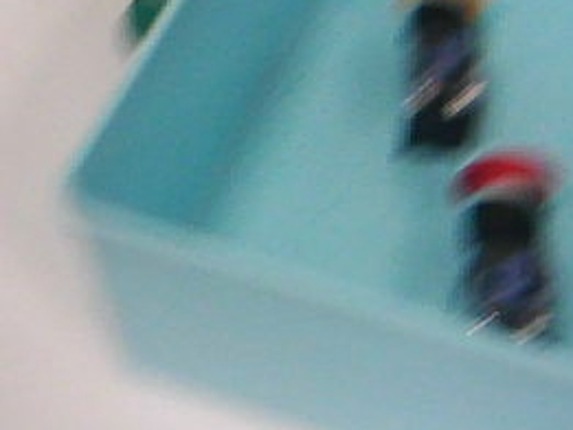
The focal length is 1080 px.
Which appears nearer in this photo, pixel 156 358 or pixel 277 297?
pixel 277 297

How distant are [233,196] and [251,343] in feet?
0.362

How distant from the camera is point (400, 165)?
0.460 meters

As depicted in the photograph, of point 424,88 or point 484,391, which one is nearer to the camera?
point 484,391

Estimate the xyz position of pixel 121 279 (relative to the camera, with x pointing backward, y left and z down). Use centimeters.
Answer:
(-34.1, 5.2, 2.0)

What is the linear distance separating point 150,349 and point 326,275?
8.1 cm

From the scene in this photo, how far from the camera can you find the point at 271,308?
0.323m

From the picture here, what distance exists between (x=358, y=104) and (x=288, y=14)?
0.054m

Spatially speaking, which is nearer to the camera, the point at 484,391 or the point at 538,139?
the point at 484,391

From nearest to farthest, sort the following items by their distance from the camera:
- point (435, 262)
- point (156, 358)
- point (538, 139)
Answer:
point (156, 358) → point (435, 262) → point (538, 139)

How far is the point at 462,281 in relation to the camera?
422 millimetres

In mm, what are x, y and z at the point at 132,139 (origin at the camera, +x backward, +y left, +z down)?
(-358, 50, -25)

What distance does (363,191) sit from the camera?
0.450 m

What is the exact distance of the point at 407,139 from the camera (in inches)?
17.94

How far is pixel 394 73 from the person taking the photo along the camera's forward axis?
1.613 ft

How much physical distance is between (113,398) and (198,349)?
0.047 meters

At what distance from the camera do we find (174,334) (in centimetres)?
36.2

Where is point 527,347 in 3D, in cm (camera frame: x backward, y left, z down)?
(-29.6, -6.7, 3.7)

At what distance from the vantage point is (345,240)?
1.426 ft

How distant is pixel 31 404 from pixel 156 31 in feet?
0.462

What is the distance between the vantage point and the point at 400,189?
0.452m

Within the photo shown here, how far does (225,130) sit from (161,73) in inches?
3.39

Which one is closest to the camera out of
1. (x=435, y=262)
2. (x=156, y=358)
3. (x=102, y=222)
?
(x=102, y=222)
